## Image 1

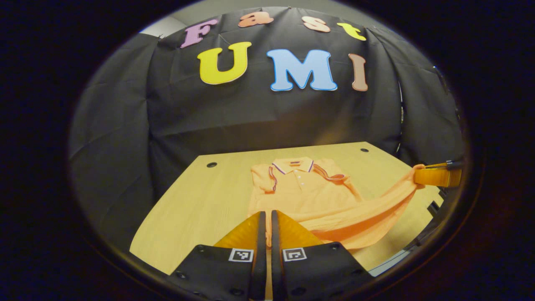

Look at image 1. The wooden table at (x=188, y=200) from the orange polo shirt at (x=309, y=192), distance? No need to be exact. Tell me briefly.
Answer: ~41 centimetres
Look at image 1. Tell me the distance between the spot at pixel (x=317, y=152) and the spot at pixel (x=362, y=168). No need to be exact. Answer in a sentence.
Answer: That's roughly 27 centimetres.
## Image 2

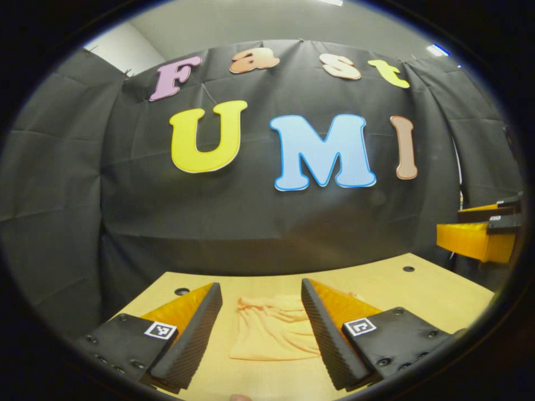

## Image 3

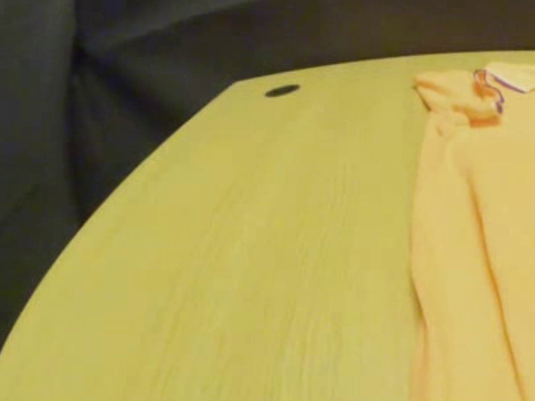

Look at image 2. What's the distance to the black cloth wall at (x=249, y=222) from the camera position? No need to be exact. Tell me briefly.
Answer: Maybe 65 centimetres.
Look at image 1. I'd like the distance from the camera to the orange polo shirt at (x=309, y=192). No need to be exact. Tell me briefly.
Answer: Estimated at 39 centimetres.
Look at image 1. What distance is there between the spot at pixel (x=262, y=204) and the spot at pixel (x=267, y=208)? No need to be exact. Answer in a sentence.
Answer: I'd say 2 centimetres.
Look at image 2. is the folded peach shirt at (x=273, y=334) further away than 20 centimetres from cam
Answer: yes
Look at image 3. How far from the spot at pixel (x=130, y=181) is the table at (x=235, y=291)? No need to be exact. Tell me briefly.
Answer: Close to 29 centimetres.
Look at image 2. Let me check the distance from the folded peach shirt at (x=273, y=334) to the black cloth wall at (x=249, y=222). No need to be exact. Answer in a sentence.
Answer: The distance is about 44 centimetres.
